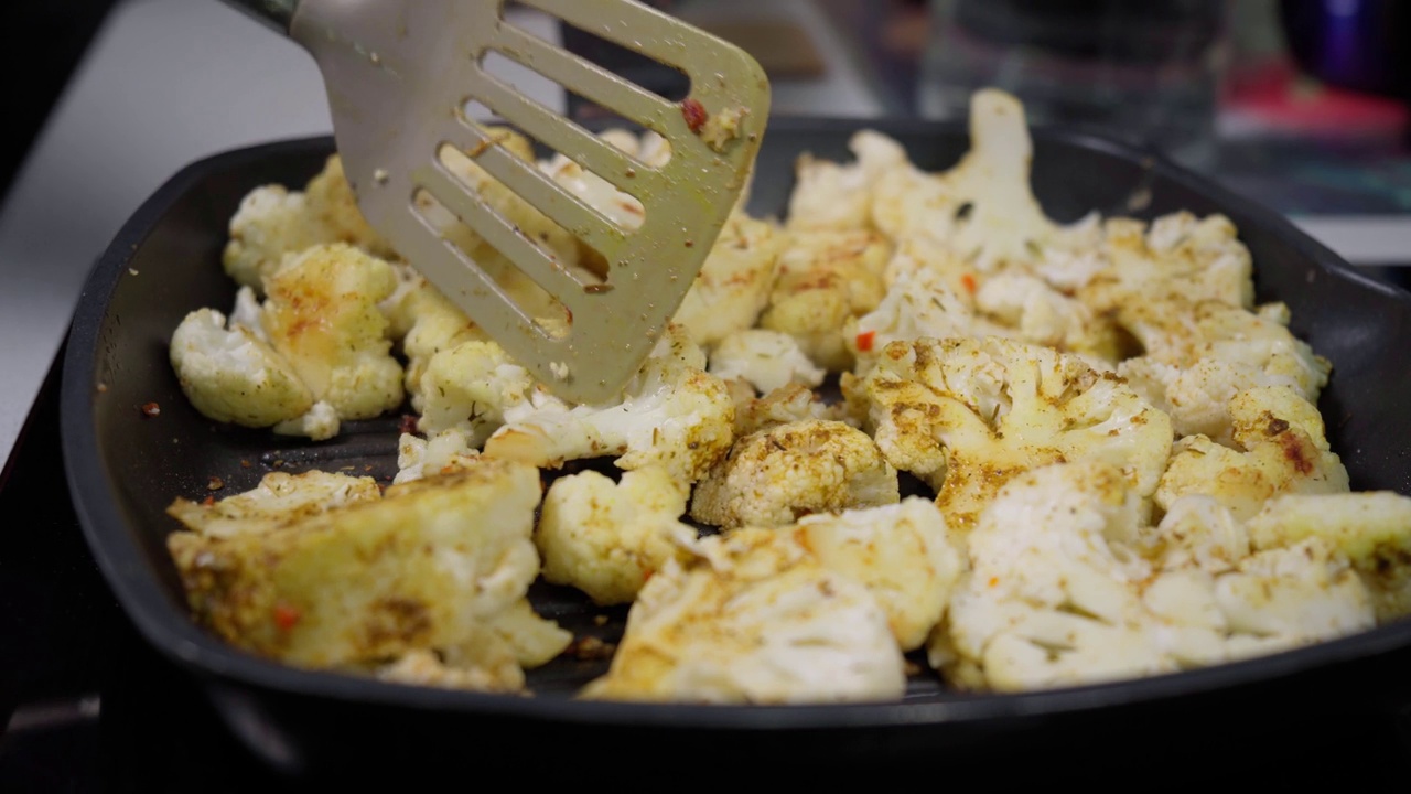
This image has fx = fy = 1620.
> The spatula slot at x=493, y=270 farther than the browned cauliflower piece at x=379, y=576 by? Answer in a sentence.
The gap is 9.7 cm.
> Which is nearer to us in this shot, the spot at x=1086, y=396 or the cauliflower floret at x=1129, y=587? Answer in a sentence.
The cauliflower floret at x=1129, y=587 is closer to the camera.
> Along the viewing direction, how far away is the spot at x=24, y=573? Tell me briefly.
Looks like 29.5 cm.
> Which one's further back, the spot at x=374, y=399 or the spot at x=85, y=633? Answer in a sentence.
That's the spot at x=374, y=399.
